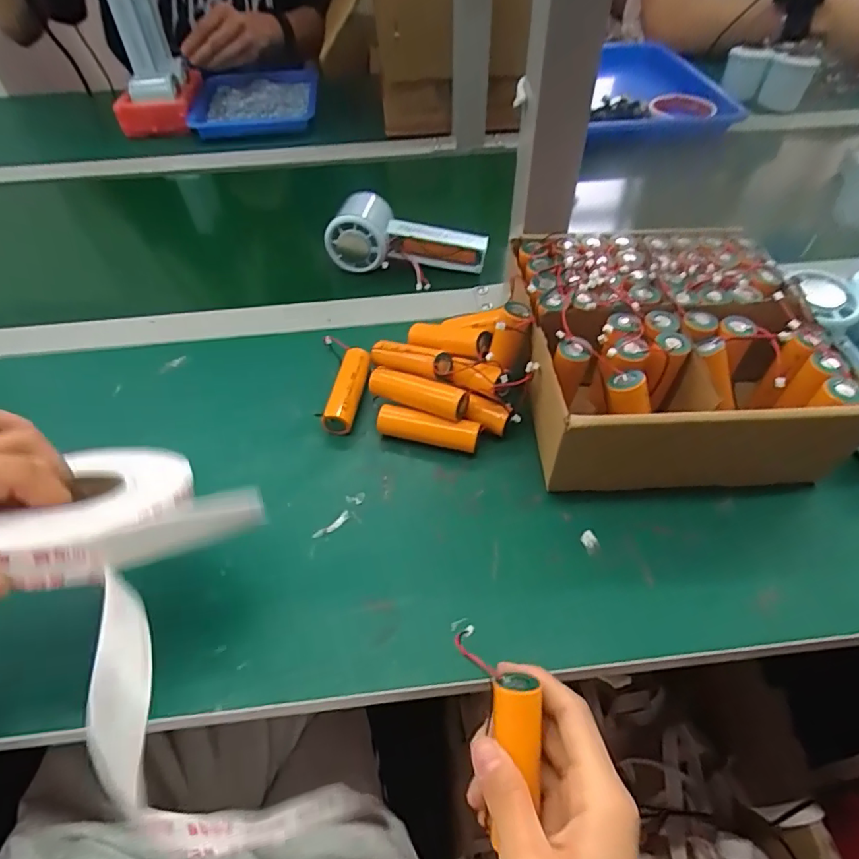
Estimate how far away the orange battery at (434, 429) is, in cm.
36.8
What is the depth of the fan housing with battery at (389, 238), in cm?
50.4
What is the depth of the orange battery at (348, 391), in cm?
39.2
